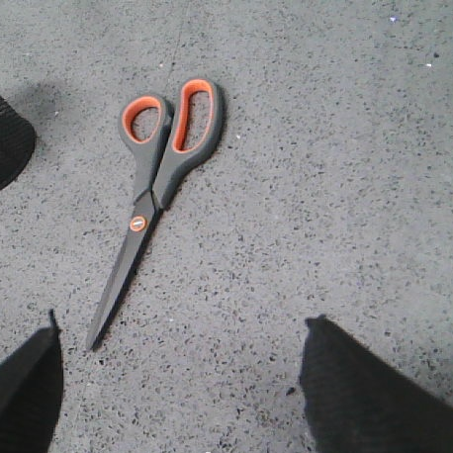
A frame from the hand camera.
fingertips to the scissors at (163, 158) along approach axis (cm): 22
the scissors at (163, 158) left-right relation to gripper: left
